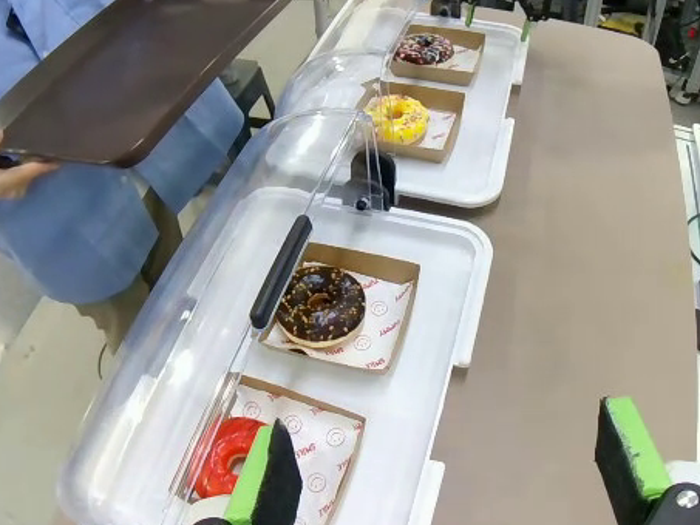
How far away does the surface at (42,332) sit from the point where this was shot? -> 166.4 cm
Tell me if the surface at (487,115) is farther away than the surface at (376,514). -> Yes
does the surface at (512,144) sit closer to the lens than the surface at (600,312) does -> No
